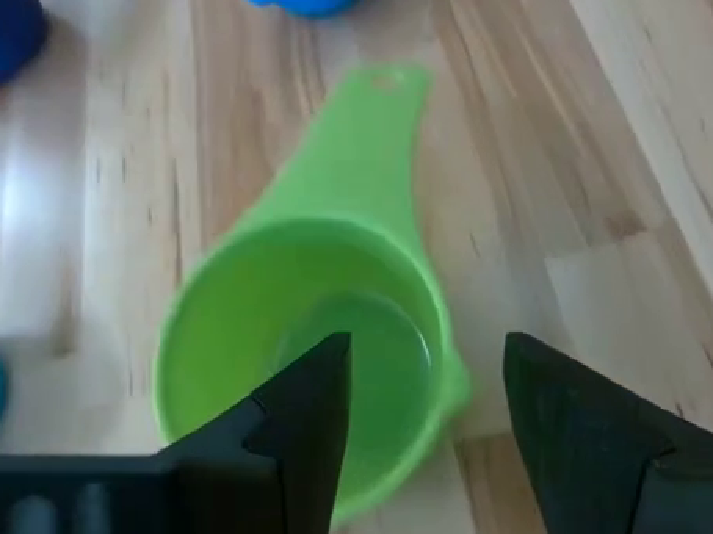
1. I want to know how far the green cup at (386, 359) is from the point at (138, 420). (Unit: metres)
0.094
2. So how far away from us is the point at (74, 365) in this picture, in metres?
0.203
3. depth from camera for the green cup at (386, 359)
(Unit: metres)
0.167
4. How far is the point at (466, 155) from the point at (696, 60), in metres?
0.089
5. If you measured straight from the point at (74, 365) to the point at (702, 99) with a ruler, what would you get, in metres?
0.253
6. Could you estimate how far the point at (702, 99) is from the camera, in metres?
0.169
